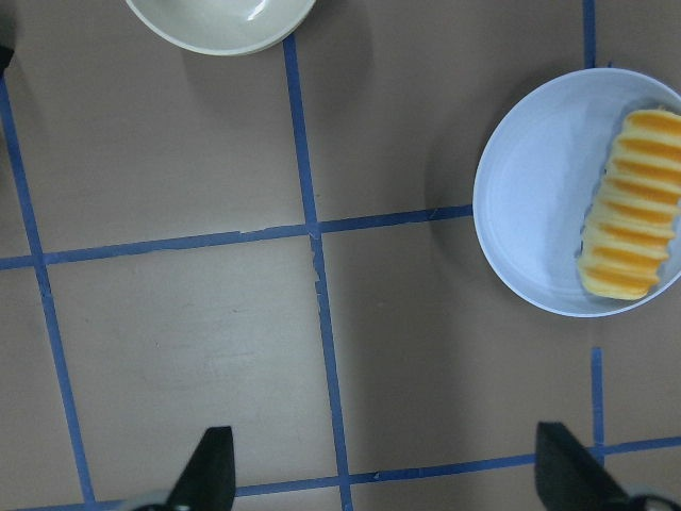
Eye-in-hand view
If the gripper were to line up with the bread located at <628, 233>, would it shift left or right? Right!
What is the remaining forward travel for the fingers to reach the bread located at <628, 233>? 0.234 m.
